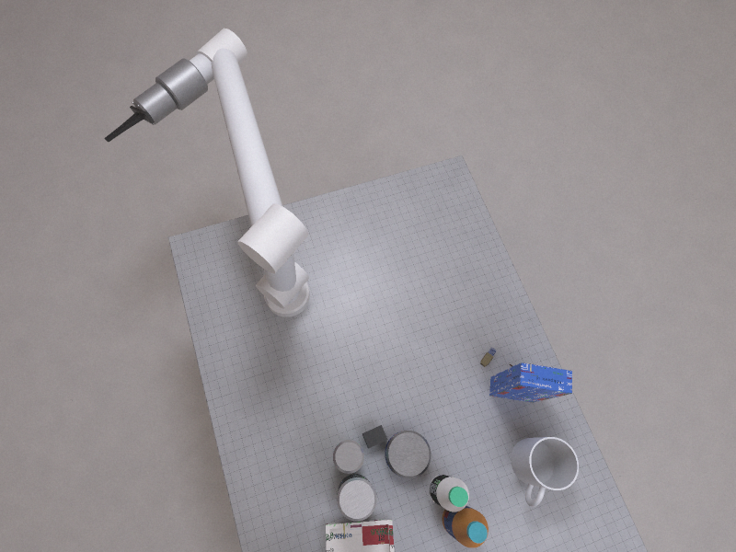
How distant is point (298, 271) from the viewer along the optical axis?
0.918 meters

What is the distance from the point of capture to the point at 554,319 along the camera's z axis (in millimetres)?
1724

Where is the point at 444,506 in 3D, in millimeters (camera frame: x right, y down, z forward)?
(130, 389, 818)

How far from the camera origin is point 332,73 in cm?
203.4

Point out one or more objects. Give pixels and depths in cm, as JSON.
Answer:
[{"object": "block", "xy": [374, 436], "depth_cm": 91.4}, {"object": "can", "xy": [408, 454], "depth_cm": 90.5}, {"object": "box", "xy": [531, 383], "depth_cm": 81.5}, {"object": "bottle", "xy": [466, 526], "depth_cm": 78.7}]

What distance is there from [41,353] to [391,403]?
4.212 ft

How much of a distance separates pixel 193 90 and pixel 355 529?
89.7 cm

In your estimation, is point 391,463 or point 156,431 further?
point 156,431

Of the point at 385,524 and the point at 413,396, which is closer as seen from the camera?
the point at 385,524

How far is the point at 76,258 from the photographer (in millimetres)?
1709

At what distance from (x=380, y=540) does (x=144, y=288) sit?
1.214m

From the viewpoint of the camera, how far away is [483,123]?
1988mm

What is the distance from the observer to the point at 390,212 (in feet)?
3.638

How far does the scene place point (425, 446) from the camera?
0.910m

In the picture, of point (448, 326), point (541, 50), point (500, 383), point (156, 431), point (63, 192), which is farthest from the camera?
point (541, 50)

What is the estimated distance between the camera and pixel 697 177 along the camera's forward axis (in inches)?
76.95

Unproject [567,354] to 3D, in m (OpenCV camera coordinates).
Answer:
(0.692, 0.273, 1.684)

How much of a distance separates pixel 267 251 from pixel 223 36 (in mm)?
563
